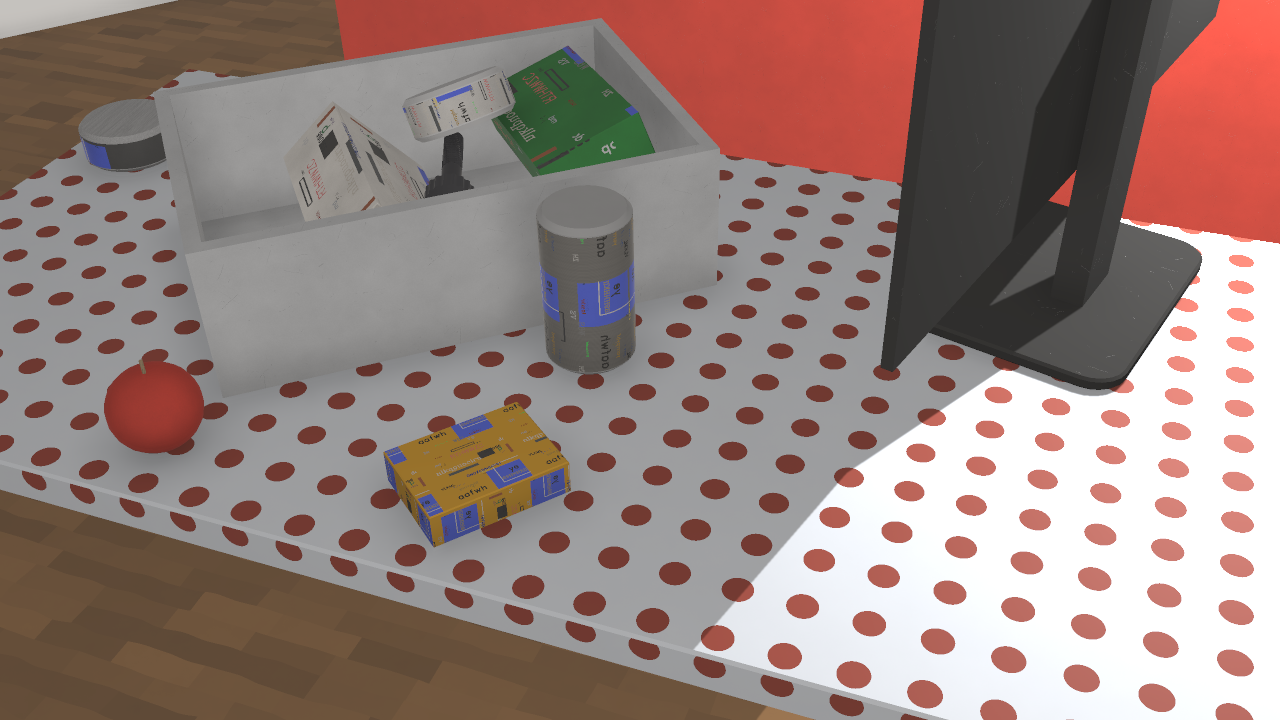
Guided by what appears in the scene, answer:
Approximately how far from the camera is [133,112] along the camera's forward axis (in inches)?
47.89

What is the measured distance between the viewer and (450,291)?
3.121 feet

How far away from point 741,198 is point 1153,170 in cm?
51.6

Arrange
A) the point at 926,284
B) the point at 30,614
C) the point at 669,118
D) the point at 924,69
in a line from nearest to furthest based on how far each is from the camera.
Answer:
the point at 924,69
the point at 926,284
the point at 669,118
the point at 30,614

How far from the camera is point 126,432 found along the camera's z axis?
855 millimetres

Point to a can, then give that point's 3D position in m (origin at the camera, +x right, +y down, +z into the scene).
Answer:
(587, 278), at (-0.036, -0.055, 0.894)

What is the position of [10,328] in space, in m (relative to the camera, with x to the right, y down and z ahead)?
(-0.479, -0.024, 1.005)

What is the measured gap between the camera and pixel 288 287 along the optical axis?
90.2cm

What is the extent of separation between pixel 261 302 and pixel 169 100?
0.245 meters

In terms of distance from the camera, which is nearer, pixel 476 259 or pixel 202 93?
pixel 476 259

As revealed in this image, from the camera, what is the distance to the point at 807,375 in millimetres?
944

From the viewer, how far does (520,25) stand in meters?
1.554

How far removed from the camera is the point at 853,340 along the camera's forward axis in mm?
976

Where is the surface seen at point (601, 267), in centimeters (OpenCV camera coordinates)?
(-2.6, -6.2, 89.1)

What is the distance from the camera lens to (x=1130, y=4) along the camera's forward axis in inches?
33.61

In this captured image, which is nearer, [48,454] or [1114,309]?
[48,454]

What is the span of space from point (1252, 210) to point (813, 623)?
0.873 metres

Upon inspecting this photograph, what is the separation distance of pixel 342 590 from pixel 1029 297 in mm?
1077
